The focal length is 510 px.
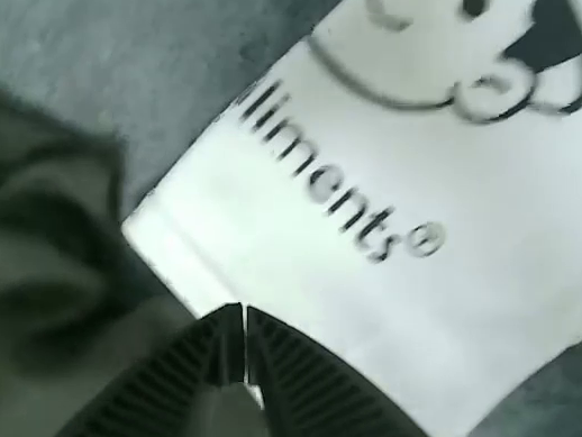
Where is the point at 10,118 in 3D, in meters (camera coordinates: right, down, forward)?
(-0.116, -0.041, 0.208)

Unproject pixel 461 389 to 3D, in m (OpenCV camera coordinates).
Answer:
(0.070, 0.070, 0.211)

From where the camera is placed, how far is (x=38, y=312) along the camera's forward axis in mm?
184

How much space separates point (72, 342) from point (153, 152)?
82 millimetres

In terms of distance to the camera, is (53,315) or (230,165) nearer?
(53,315)

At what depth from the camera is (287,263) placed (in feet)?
0.695

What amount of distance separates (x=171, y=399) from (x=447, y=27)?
6.44 inches

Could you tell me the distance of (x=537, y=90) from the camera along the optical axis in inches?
7.53

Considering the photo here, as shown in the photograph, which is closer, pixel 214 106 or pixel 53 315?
pixel 53 315

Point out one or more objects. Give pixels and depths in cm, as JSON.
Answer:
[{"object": "dark olive shirt", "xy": [16, 242], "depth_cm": 18.7}]

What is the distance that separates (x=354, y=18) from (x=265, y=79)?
0.040 m

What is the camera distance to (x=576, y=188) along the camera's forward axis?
19.5 cm

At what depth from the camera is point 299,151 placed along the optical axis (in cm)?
20.5

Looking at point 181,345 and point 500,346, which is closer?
point 181,345

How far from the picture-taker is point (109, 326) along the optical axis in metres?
0.189

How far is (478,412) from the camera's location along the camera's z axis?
8.33 inches

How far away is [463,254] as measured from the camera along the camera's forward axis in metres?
0.203

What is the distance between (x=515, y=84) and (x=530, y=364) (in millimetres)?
109
